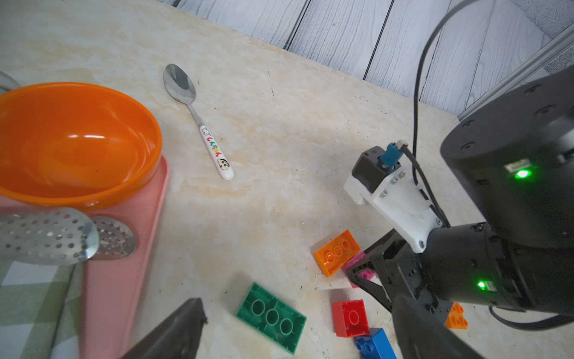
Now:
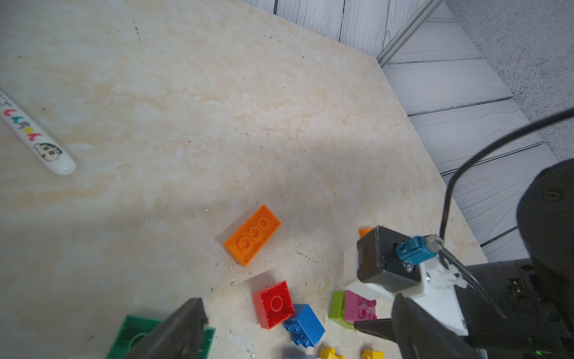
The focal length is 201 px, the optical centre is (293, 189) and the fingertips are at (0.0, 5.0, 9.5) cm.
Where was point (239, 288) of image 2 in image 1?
[321, 295]
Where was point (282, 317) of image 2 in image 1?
[358, 332]
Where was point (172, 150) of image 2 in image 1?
[285, 174]
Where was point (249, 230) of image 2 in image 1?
[334, 247]
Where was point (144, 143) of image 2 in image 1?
[269, 167]
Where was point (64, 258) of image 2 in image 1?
[219, 233]
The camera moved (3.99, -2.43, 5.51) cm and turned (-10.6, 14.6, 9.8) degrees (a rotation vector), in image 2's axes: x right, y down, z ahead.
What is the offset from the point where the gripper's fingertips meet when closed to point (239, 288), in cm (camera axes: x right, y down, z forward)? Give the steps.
Same point in image 1: (321, 295)
Lens distortion: small
Without the rotation = (321, 295) rotated by (10.6, -14.6, -9.8) degrees = (283, 249)
Disparity in x = 283 - 239 = 44 px
Pixels from centre = 283 - 293 = -10 px
Depth = (focal length * move right - pixels from centre * move ahead) / disparity = (201 * 3.99 - (-10) * 5.51) / 44 = (801.99 - (-55.1)) / 44 = 857.09 / 44 = 19.5 cm
Right of the camera: about -5.2 cm
Down from the camera: about 8.9 cm
Offset = (right, down, depth) - fingertips = (-5.2, 8.9, 19.5) - (0.0, 5.0, 9.5) = (-5.2, 3.9, 10.0) cm
If I closed now, would that point be between the fingertips? no
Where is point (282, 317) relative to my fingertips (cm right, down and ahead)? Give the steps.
Same point in image 1: (358, 332)
Lens distortion: small
Without the rotation = (358, 332) rotated by (10.6, -14.6, -9.8) degrees = (318, 269)
Disparity in y = 269 - 317 = -48 px
Pixels from centre = 269 - 189 = 80 px
Depth = (focal length * move down - pixels from centre * move ahead) / disparity = (201 * (-2.43) - 80 * 5.51) / (-48) = (-488.43 - 440.8) / (-48) = -929.23 / (-48) = 19.4 cm
Right of the camera: about -1.1 cm
Down from the camera: about 11.5 cm
Offset = (right, down, depth) - fingertips = (-1.1, 11.5, 19.4) - (0.0, 5.0, 9.5) = (-1.1, 6.5, 9.9) cm
If I closed now, would that point be between the fingertips? no
